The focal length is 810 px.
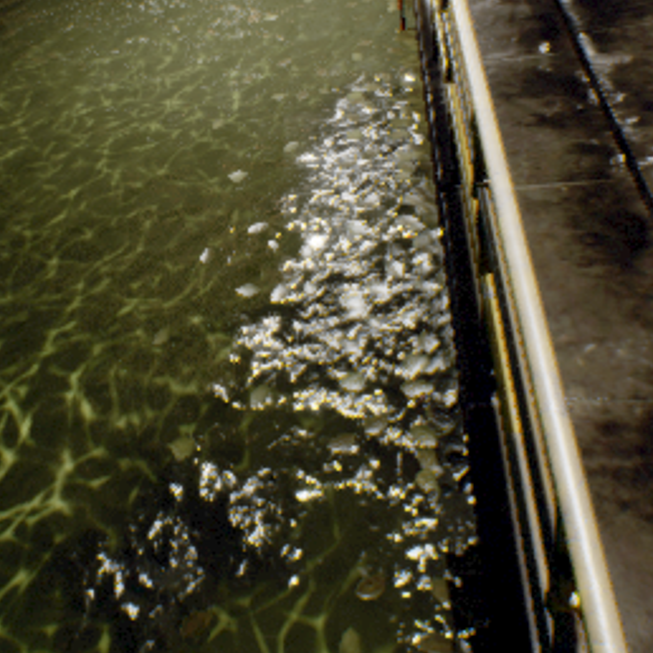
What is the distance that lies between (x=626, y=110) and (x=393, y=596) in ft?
16.6

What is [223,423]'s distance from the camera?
32.4 ft

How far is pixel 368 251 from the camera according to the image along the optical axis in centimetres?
1098

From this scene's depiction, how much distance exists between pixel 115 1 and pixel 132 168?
801cm

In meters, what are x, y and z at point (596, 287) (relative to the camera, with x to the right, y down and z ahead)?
(1.05, -0.20, 3.52)

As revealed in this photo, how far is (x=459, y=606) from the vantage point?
401 cm

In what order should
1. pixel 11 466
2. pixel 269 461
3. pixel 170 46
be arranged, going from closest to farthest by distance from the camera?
pixel 269 461
pixel 11 466
pixel 170 46

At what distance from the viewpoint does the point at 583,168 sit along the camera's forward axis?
405cm

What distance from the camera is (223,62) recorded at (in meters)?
16.6

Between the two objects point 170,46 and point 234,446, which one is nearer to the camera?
point 234,446

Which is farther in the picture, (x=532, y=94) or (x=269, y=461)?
(x=269, y=461)

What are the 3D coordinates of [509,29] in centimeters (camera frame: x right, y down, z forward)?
(115, -190, 510)

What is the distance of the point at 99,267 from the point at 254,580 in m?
5.80

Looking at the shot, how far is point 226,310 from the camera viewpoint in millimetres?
11161

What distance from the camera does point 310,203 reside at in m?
12.3

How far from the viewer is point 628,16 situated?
15.6ft

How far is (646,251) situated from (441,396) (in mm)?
5107

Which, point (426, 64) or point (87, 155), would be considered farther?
point (87, 155)

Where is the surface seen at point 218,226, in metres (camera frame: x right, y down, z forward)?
(-1.72, -1.60, 12.60)

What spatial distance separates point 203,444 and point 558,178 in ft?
21.5

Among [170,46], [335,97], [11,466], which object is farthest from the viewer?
[170,46]

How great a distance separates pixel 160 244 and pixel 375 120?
4017 mm

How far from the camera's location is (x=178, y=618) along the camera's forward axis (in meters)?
8.39
